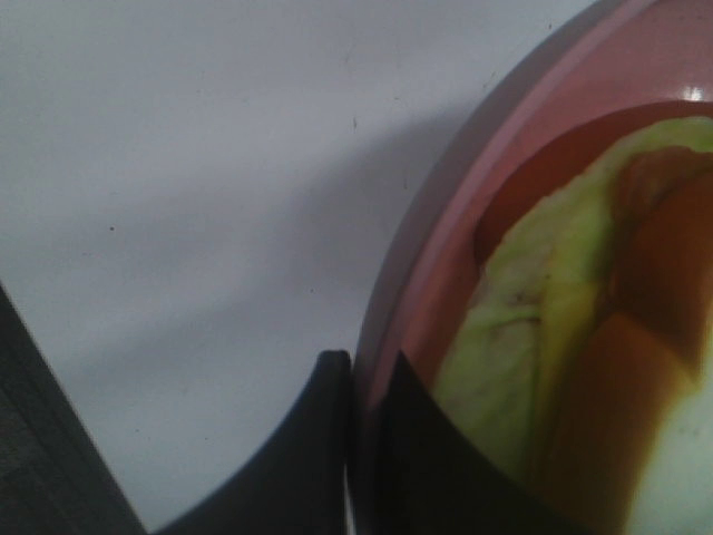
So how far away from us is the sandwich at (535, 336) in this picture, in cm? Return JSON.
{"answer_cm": 11.9}
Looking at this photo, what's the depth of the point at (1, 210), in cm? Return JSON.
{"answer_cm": 21.2}
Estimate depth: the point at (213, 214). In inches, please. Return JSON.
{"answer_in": 9.8}
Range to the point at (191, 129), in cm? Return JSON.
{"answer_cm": 23.6}
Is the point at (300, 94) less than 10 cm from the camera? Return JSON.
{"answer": false}
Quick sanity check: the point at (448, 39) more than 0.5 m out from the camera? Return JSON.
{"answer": false}
